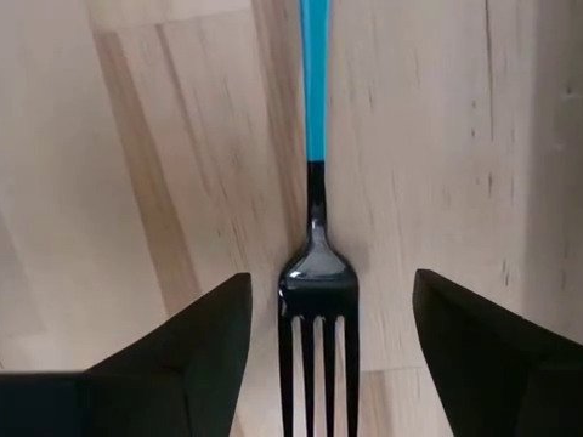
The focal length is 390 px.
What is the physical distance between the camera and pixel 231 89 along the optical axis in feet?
0.347

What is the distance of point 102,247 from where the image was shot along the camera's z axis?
12.1 cm

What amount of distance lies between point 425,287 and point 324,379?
2.20 inches

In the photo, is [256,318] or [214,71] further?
[256,318]

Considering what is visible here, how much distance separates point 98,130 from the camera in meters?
0.110

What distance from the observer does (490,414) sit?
7.0 centimetres

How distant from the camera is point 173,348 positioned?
2.55 inches

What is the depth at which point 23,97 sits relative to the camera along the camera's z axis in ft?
0.355

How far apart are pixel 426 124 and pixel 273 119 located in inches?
1.63

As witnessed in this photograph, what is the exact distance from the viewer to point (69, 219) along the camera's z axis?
11.9 cm

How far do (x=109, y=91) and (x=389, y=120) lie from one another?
76mm

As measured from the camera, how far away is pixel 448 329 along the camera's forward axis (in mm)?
83

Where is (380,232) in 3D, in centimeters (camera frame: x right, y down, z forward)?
(2.6, 0.4, 11.6)

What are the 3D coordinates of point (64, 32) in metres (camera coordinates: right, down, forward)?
(-0.059, -0.048, 0.103)

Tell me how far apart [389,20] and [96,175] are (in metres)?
0.090

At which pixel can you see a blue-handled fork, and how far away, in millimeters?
(316,279), 119 millimeters

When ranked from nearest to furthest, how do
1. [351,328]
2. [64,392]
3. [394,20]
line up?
1. [64,392]
2. [394,20]
3. [351,328]

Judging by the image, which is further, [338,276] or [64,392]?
[338,276]
